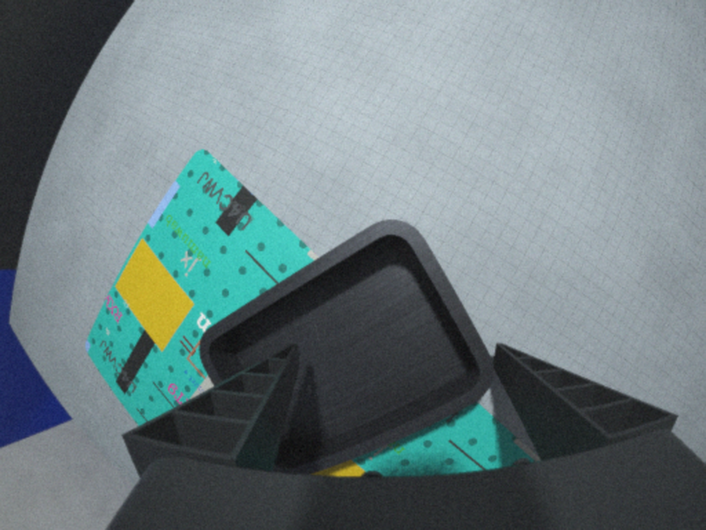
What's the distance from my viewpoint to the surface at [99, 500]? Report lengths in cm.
36

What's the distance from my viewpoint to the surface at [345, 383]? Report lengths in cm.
19

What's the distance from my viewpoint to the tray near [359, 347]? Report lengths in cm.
19

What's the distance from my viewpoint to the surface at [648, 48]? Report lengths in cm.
15

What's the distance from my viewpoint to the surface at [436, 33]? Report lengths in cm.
18

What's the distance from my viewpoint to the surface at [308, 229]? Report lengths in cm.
19

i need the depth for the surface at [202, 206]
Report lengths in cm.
21

